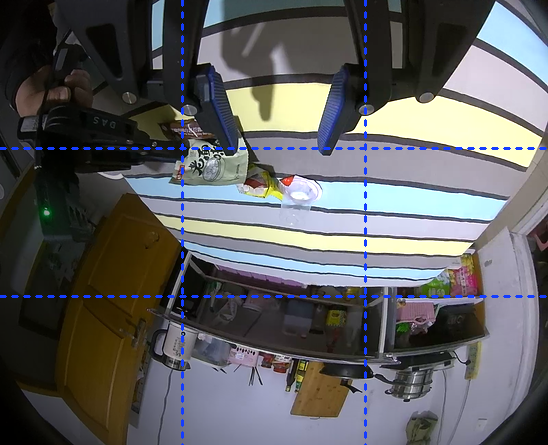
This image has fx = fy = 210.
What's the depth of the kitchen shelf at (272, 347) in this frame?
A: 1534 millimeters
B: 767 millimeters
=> B
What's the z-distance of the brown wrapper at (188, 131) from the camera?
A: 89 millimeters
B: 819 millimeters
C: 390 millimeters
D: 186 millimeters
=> D
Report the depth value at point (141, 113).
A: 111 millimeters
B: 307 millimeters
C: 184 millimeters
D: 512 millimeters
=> C
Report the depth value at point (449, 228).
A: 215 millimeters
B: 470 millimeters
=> A
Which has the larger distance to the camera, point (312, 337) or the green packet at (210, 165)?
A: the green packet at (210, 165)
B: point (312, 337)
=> B
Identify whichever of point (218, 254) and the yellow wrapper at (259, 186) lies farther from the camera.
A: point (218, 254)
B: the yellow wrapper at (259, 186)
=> A
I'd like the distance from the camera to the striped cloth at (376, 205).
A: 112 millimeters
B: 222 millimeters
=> B
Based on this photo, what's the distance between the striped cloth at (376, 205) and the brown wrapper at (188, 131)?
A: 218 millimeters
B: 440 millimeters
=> A
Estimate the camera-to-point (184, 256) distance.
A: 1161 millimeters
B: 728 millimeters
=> A
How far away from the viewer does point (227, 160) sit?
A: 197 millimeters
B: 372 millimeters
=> A
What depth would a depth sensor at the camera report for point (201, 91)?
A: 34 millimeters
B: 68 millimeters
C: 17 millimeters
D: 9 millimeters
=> B
